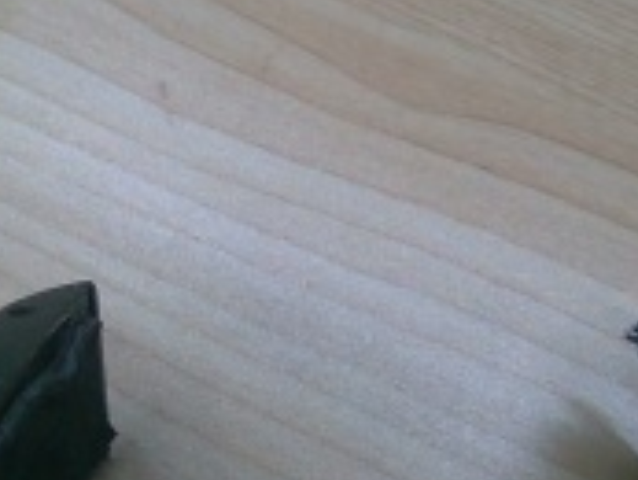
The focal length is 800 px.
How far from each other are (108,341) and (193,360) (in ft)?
0.040

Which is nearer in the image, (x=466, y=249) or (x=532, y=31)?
(x=466, y=249)

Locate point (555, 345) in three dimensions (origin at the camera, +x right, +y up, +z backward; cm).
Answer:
(3.4, -1.5, -11.4)

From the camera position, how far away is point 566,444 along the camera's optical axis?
10.6 cm

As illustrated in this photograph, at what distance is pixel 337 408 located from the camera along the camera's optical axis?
0.107 meters

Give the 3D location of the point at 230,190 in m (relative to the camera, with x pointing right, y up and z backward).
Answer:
(-0.014, 0.008, -0.126)

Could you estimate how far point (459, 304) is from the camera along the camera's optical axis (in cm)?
11.7

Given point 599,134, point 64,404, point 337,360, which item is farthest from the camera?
point 599,134

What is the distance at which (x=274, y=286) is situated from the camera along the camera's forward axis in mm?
117

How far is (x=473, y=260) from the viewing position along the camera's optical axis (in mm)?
121

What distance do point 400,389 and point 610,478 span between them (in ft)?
0.097

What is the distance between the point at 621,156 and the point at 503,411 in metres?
0.051

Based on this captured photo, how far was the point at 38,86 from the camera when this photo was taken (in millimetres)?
135

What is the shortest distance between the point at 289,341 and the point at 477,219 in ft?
0.118

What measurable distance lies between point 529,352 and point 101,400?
59mm

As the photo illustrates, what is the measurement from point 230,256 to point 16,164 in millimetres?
38

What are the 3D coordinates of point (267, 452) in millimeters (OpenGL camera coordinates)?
(-7, -28, -103)

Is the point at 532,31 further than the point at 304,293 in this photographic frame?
Yes

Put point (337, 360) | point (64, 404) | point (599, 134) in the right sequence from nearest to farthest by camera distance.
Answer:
point (64, 404)
point (337, 360)
point (599, 134)

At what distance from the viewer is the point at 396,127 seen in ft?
0.441

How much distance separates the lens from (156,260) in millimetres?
118

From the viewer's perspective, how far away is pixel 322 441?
10.5cm
